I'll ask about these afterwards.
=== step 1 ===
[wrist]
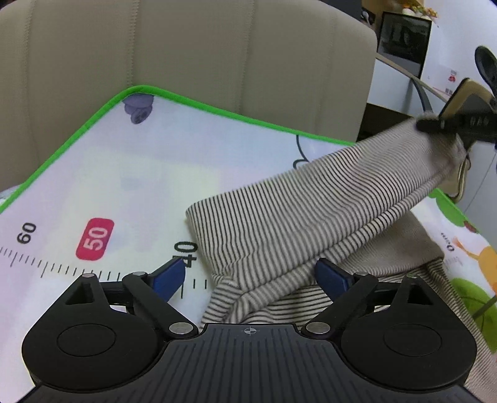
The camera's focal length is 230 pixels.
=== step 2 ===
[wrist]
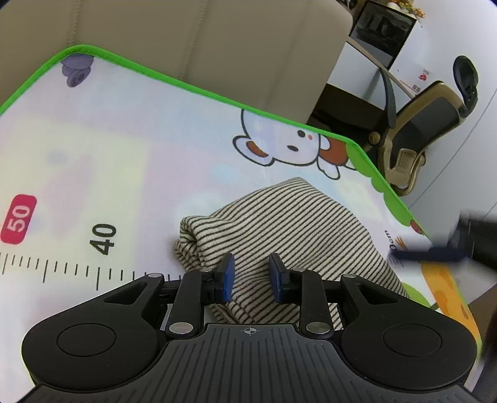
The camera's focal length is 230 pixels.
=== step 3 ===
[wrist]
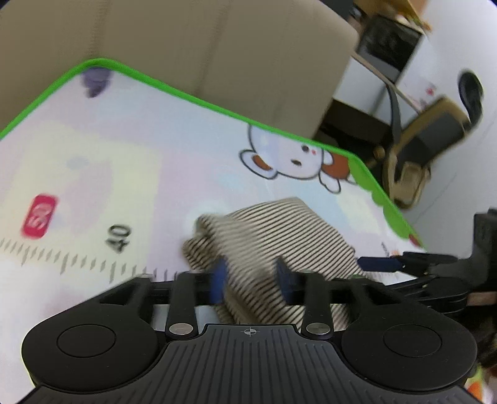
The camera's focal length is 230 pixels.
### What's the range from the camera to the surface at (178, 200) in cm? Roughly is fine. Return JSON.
{"answer_cm": 26}

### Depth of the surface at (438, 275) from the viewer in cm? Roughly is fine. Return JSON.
{"answer_cm": 16}

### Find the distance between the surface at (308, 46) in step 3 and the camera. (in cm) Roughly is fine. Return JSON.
{"answer_cm": 36}

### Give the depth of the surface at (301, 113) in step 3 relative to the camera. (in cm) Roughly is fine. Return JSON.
{"answer_cm": 48}

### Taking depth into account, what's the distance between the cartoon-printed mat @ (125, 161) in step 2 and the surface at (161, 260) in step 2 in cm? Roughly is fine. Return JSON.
{"answer_cm": 12}

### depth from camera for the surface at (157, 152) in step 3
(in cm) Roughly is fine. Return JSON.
{"answer_cm": 29}

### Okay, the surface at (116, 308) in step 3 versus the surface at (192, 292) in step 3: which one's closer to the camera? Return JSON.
{"answer": "surface at (116, 308) in step 3"}

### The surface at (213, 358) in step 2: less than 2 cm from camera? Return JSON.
{"answer": false}

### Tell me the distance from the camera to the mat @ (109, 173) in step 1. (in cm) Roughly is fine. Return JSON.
{"answer_cm": 25}

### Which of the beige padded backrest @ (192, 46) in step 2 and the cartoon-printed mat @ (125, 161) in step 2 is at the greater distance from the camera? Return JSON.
{"answer": "beige padded backrest"}

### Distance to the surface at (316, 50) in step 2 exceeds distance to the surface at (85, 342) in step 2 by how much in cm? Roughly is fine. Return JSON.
{"answer_cm": 34}

